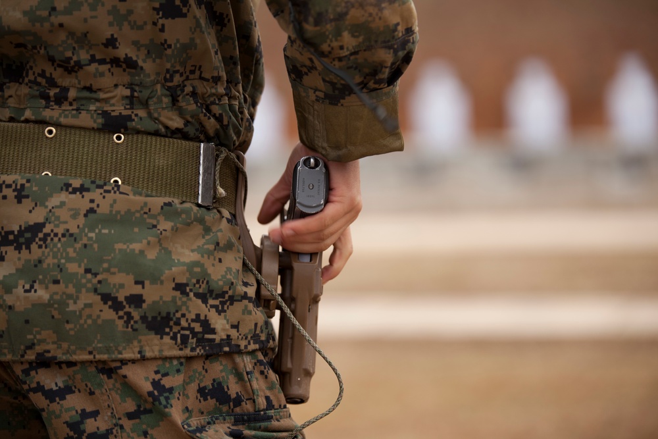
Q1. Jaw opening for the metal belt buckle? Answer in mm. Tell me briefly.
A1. My estimate is 13 mm.

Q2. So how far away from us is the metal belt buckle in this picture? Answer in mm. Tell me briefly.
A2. It's about 964 mm away.

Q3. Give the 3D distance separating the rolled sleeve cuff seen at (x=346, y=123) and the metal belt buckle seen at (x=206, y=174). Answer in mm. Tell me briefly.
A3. About 135 mm.

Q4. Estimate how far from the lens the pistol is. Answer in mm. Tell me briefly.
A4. Depth: 1049 mm.

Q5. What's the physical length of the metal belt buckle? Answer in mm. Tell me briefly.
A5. Estimated 54 mm.

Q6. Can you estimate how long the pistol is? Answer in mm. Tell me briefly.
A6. I make the pistol about 235 mm.

